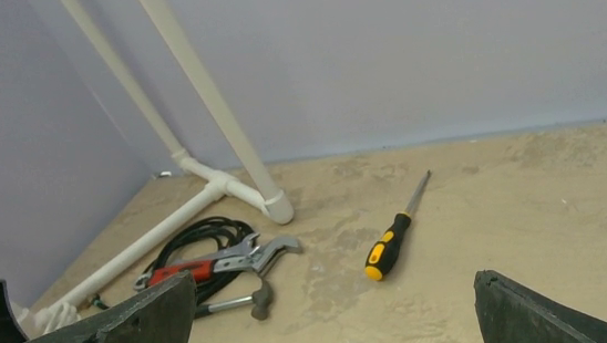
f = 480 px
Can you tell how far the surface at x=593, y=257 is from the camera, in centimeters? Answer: Approximately 44.0cm
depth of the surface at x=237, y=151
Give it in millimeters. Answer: Approximately 635mm
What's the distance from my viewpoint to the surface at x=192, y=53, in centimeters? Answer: Approximately 57.4cm
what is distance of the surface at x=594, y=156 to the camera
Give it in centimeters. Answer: Approximately 54.1cm
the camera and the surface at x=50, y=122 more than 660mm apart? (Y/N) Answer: Y
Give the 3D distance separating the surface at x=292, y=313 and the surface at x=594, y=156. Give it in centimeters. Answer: Approximately 39.9cm
